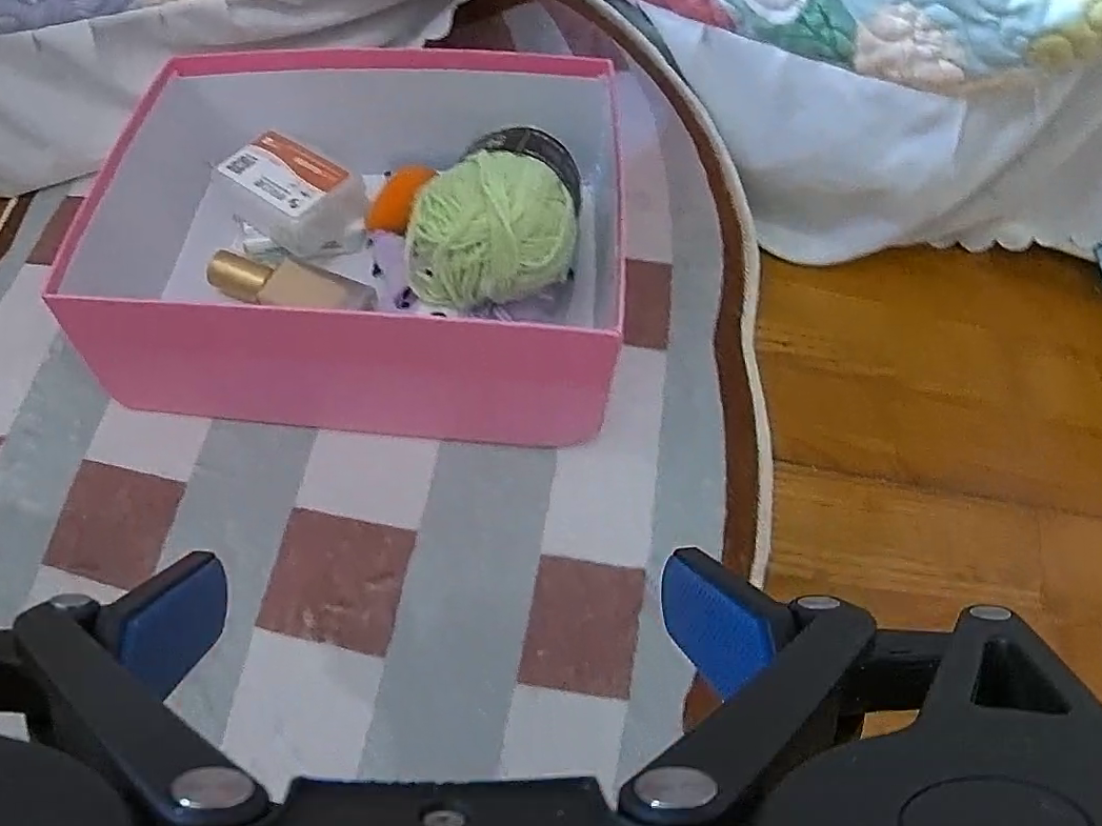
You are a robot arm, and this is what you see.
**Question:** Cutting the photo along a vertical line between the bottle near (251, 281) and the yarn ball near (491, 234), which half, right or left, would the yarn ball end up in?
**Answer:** Right

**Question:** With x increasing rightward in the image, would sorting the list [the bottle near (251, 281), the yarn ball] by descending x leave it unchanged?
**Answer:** No

